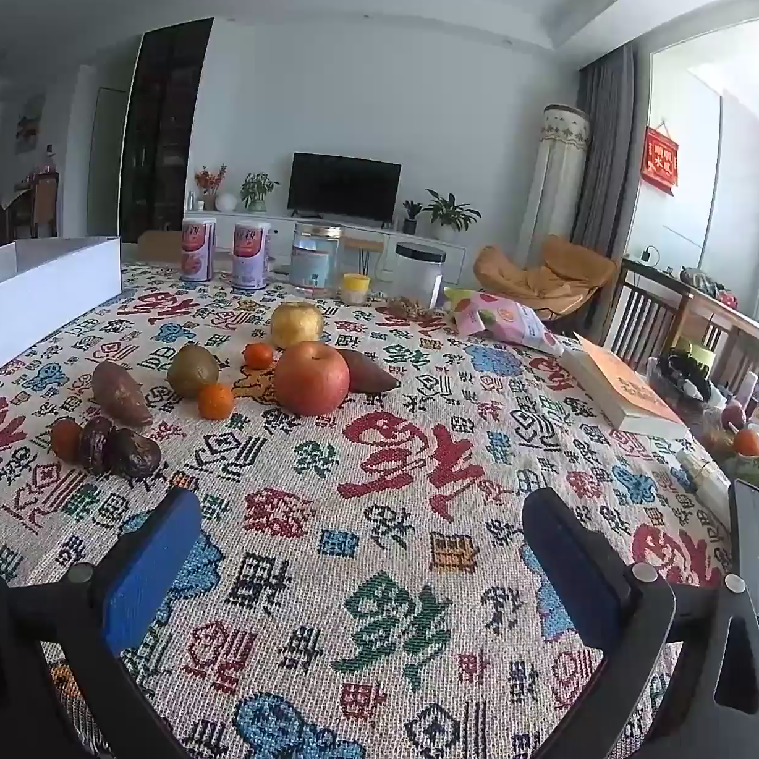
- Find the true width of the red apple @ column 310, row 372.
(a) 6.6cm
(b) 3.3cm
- (a)
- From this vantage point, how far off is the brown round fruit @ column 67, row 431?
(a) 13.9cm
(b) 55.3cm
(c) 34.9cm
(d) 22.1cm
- (d)
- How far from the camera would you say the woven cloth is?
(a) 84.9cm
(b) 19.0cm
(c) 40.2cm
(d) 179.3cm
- (b)
